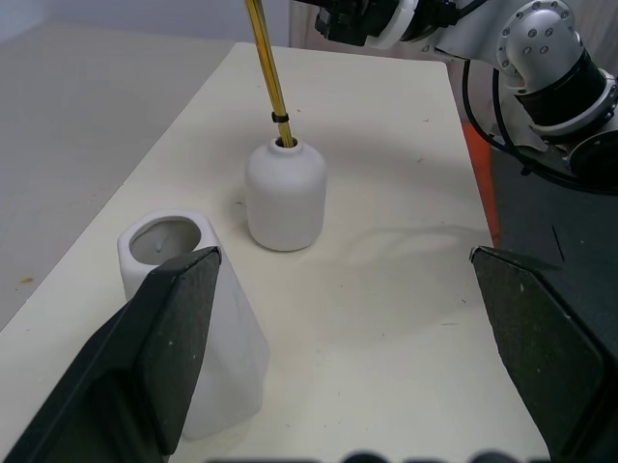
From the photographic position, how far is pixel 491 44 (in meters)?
0.281

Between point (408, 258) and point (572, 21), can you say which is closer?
point (572, 21)

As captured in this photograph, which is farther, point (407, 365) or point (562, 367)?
point (407, 365)

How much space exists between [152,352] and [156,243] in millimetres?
121

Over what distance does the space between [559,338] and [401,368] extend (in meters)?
0.219

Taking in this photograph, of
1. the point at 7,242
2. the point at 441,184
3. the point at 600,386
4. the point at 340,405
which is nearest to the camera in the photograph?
the point at 600,386

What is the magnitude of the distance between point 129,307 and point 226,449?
0.670ft

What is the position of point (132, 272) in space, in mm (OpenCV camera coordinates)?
(-73, 16, 154)

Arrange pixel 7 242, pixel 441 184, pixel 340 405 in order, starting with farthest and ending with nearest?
1. pixel 441 184
2. pixel 7 242
3. pixel 340 405

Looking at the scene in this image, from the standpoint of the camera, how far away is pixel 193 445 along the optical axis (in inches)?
9.19

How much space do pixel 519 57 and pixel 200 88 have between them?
0.450 metres

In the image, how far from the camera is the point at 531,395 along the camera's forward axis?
0.076 metres

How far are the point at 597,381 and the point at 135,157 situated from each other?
0.471 metres

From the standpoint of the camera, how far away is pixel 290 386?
26.0cm

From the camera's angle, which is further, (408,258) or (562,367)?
(408,258)

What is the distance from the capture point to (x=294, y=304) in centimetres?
30.8

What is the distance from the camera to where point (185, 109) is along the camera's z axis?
526 millimetres

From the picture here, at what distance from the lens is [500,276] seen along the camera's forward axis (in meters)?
0.089

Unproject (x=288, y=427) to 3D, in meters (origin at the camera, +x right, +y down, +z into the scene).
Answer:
(-0.015, 0.125, 0.241)

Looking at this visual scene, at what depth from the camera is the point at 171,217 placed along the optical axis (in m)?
0.176

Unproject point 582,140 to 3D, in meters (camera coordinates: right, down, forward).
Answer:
(0.216, -0.074, 0.299)

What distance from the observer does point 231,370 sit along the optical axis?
8.04 inches

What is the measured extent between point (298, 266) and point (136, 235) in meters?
0.183
